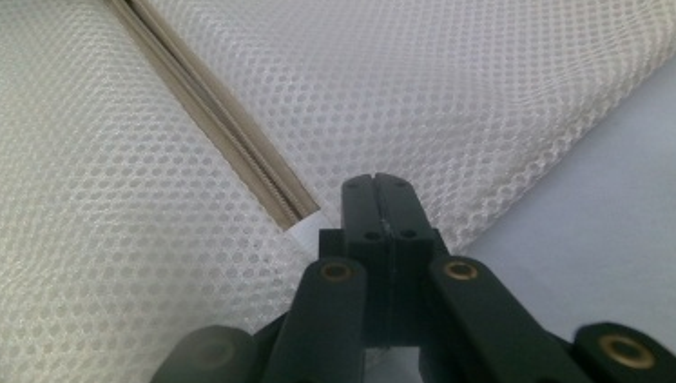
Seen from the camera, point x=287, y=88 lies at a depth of 15 centimetres.
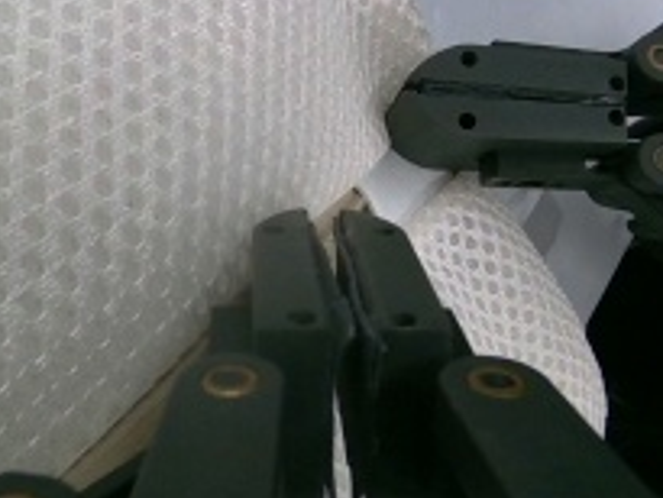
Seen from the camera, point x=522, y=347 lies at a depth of 15 centimetres.
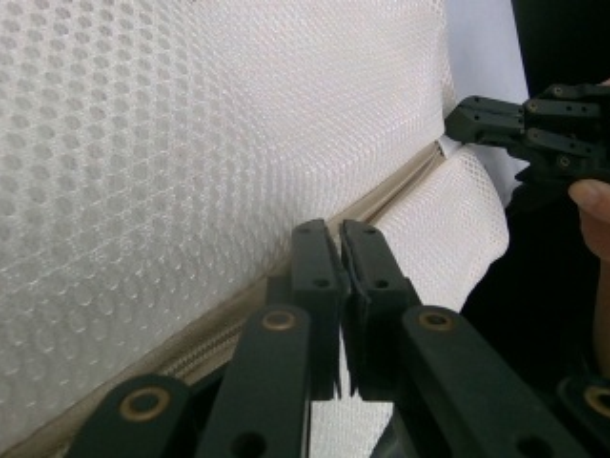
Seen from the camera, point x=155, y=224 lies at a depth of 10 centimetres.
